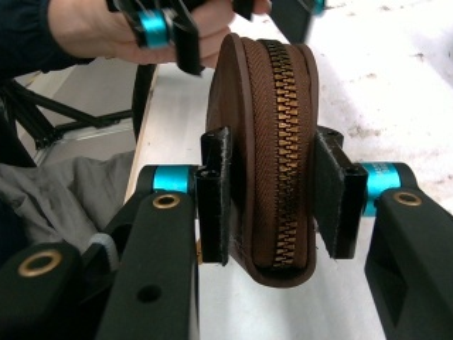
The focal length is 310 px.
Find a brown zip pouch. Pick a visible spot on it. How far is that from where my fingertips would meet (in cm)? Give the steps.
Where the fingertips would meet: at (269, 187), depth ≈ 11.2 cm
Brown zip pouch: at (264, 82), depth ≈ 9.9 cm
Forward = object depth − fingertip depth = 9.9 − 11.2 = -1.3 cm
Right of the fingertips ≈ -0.3 cm
Down from the fingertips ≈ -3.4 cm
Distance = √(forward² + right² + down²) = √((-1.3)² + (-0.3)² + (-3.4)²) = 3.7 cm
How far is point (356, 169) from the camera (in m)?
0.081
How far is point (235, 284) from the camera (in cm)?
15.9
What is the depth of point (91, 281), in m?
0.062
